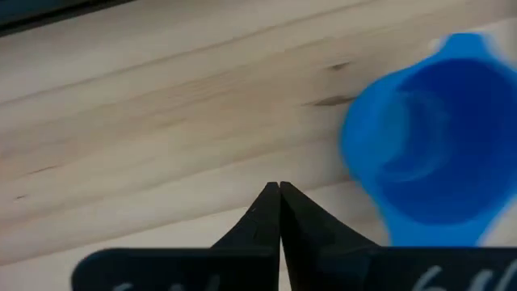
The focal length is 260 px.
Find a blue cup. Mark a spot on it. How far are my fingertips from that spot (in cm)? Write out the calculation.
Where the fingertips would meet: pixel (280, 190), depth ≈ 10.9 cm
Blue cup: pixel (430, 134), depth ≈ 16.3 cm
Ahead = object depth - fingertip depth = 16.3 - 10.9 = 5.4 cm
Right of the fingertips ≈ 10.0 cm
Down from the fingertips ≈ -2.6 cm
Straight-line distance = √(ahead² + right² + down²) = √(5.4² + 10.0² + (-2.6)²) = 11.7 cm
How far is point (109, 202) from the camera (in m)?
0.168
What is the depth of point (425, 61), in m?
0.111
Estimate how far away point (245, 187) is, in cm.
16.8
